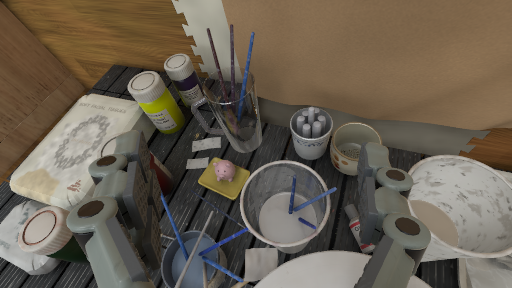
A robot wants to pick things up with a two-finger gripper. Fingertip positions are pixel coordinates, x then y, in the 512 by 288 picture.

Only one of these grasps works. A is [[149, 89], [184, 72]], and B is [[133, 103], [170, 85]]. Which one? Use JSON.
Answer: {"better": "B", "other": "finger_hits_object"}

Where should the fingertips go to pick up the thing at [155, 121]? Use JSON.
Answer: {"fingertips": [[132, 105], [170, 83]]}

